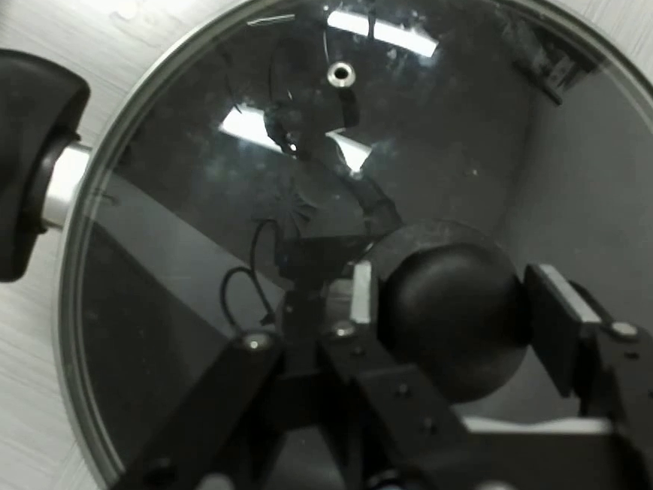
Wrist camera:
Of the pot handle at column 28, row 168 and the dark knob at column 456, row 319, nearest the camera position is the dark knob.
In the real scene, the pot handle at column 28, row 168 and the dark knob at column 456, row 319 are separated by 16.0 centimetres, point to point.
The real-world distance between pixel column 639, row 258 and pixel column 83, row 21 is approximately 29.7 centimetres.
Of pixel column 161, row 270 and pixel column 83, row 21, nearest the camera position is pixel column 161, row 270.
